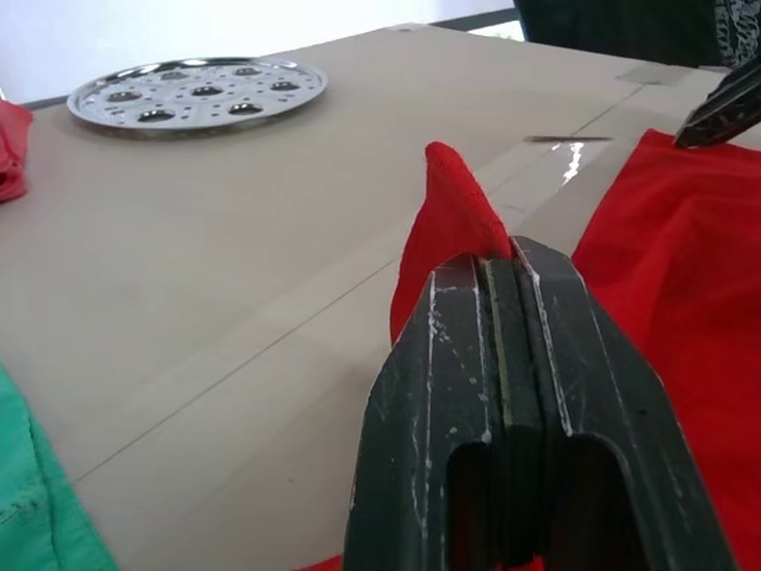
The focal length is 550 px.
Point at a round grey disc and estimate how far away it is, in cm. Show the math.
Location: (217, 92)
Opposite edges: (73, 111), (326, 79)
Apparent size = √((326 - 73)² + (111 - 79)²) = 255 px
Real size ≈ 21.4 cm
Distance = focal length · real size / apparent size = 550 · 21.4 / 255 = 46.2 cm
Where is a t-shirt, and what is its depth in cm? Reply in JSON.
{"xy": [658, 4], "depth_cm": 93.3}
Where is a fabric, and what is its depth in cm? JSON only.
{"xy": [47, 535], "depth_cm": 14.4}
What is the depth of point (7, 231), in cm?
30.2
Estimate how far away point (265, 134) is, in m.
0.427
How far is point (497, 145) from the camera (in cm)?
40.9
